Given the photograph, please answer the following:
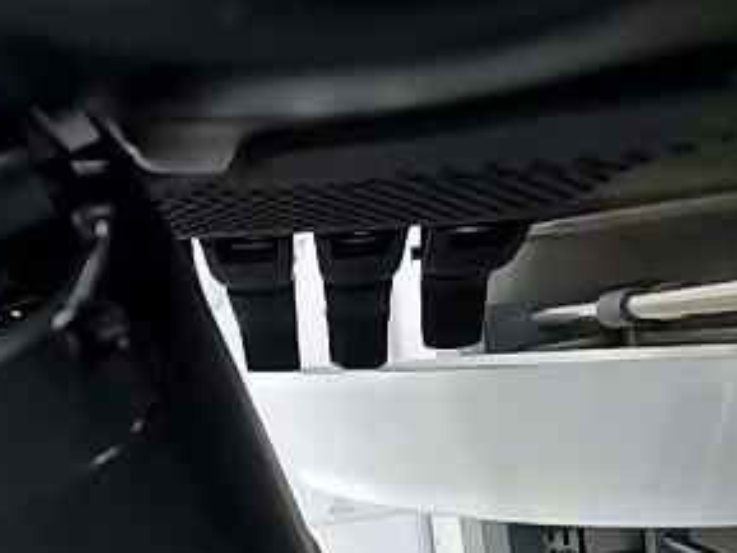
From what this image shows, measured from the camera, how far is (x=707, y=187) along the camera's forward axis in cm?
37.6

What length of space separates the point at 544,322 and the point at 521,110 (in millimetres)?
272

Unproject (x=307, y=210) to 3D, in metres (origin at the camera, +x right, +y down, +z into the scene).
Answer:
(-0.006, -0.007, 0.080)

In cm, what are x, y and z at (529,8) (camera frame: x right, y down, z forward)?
(1.0, -1.6, 5.4)

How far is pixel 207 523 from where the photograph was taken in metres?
0.06

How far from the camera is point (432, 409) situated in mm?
146

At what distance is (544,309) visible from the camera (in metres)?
0.33

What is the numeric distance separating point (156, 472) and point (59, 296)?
0.02 m

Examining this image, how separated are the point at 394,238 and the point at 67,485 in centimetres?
8.6

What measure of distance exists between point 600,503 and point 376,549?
15.03 inches

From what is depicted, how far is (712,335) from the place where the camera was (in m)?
0.23

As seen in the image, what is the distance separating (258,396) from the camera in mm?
157

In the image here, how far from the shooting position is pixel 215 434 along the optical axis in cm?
6.3

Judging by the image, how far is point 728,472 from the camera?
140 millimetres

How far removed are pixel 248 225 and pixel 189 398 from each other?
2.7cm

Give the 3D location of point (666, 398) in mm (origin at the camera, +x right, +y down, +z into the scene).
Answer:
(49, 21, 136)

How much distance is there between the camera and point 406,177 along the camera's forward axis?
0.07 metres
